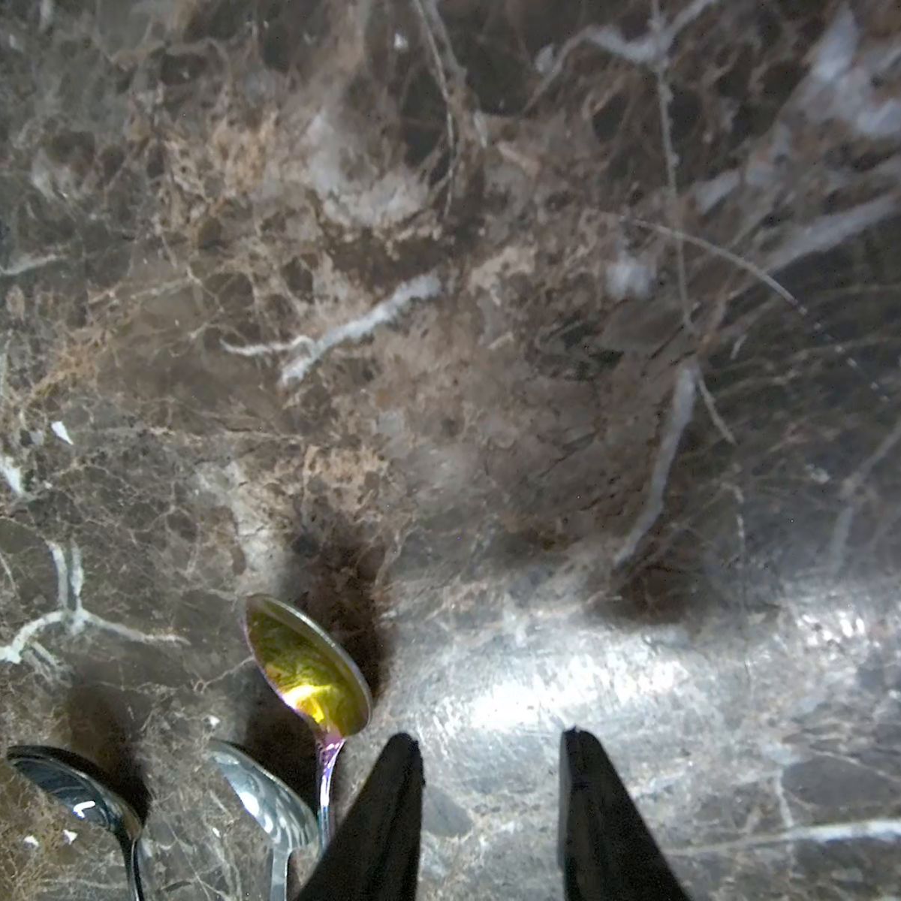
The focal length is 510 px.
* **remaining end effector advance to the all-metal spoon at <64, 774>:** 44 millimeters
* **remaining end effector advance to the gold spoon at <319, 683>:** 31 millimeters
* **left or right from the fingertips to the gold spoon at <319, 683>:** Left
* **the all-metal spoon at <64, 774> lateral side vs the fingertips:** Left
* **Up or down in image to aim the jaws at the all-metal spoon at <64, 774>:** Down
